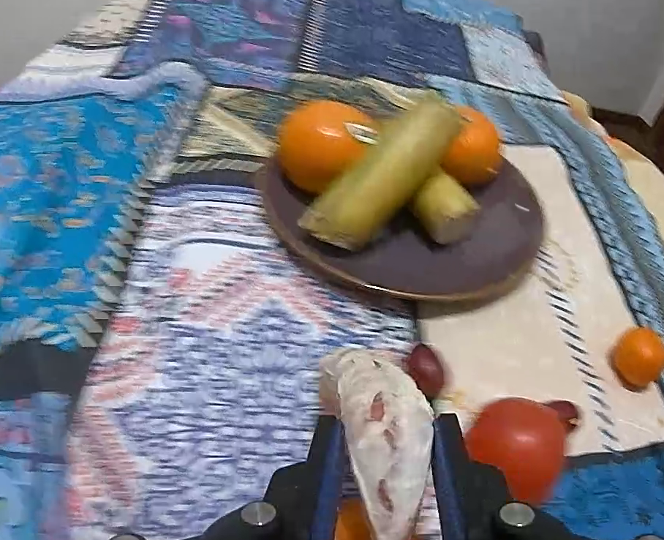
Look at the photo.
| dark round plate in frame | yes |
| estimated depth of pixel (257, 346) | 21.9 cm |
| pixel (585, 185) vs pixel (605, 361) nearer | pixel (605, 361) |
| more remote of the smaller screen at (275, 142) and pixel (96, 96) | not in frame |
